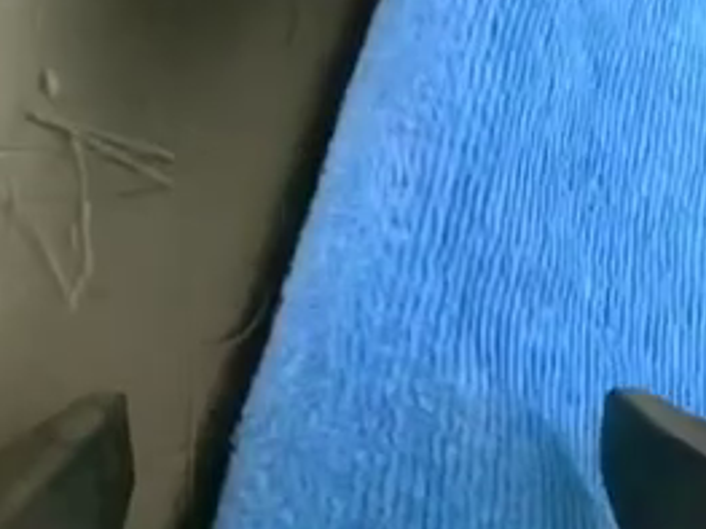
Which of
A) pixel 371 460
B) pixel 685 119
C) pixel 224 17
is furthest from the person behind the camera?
pixel 685 119

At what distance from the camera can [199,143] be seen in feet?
0.400

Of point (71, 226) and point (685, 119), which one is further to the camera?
point (685, 119)

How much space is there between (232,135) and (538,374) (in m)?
0.054

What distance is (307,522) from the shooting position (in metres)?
0.103

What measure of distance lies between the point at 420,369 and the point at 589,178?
0.045 m

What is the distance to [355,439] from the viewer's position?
0.354ft

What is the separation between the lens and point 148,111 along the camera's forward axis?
12.0 cm

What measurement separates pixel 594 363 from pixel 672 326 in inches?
0.71

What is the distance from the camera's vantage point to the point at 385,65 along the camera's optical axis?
0.420 feet

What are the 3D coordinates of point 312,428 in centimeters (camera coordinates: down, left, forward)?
(2.0, 0.5, 10.7)

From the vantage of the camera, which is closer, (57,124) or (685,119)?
(57,124)

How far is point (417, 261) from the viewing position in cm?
11.8

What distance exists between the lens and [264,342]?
0.118 meters

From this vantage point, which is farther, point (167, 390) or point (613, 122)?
point (613, 122)

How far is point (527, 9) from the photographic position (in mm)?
138

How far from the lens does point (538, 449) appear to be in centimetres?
11.7

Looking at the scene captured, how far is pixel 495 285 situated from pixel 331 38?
0.155 ft

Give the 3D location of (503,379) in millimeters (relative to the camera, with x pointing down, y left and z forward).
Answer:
(16, -20, 118)

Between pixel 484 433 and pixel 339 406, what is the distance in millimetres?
20

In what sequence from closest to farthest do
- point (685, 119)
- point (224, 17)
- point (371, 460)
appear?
point (371, 460)
point (224, 17)
point (685, 119)

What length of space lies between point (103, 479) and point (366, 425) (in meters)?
0.033

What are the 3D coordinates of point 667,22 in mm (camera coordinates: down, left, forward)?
(-42, -54, 157)
